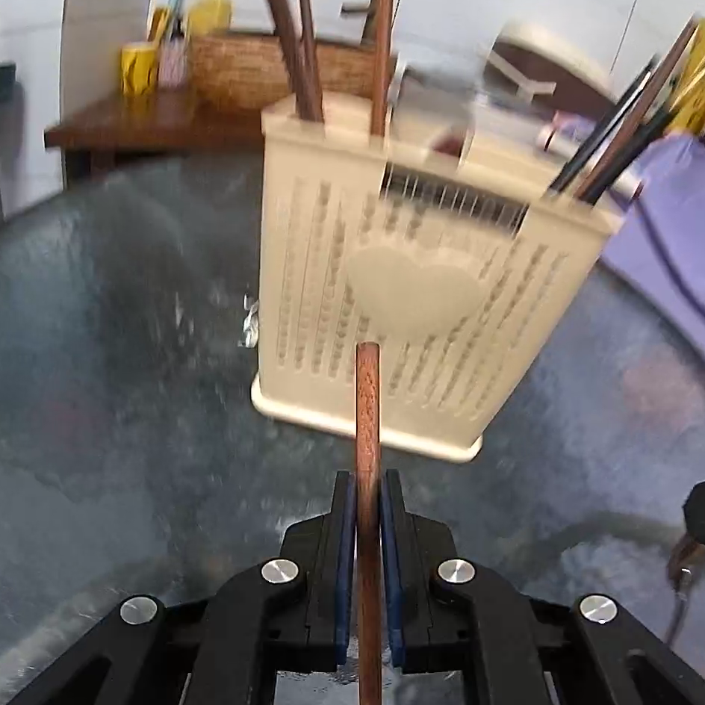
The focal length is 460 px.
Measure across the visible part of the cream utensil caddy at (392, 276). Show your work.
Real span ≈ 12.9 cm
Edges: (261, 244), (559, 318)
Apparent span = √((559 - 261)² + (318 - 244)²) = 307 px
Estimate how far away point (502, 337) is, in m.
0.195
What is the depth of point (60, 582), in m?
0.153
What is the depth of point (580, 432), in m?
0.298
